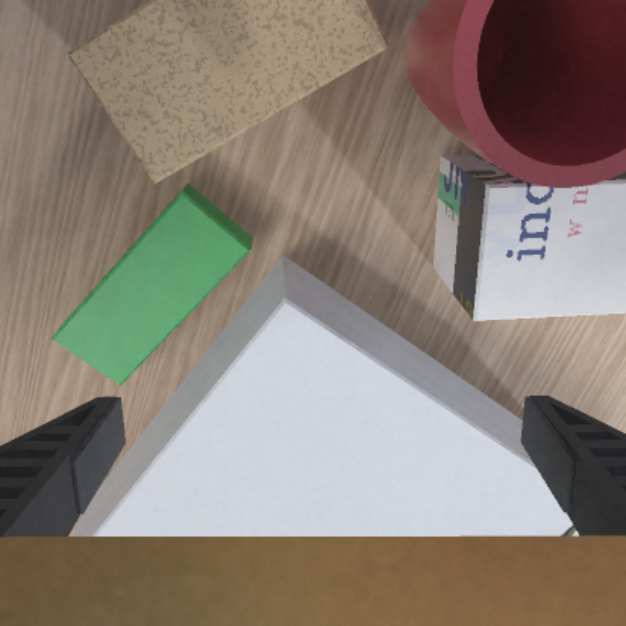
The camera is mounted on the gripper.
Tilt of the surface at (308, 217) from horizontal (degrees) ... 0
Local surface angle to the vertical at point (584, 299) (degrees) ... 90
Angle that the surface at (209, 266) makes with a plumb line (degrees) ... 90
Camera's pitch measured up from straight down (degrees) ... 26
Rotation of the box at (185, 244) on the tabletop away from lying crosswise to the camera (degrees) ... 46
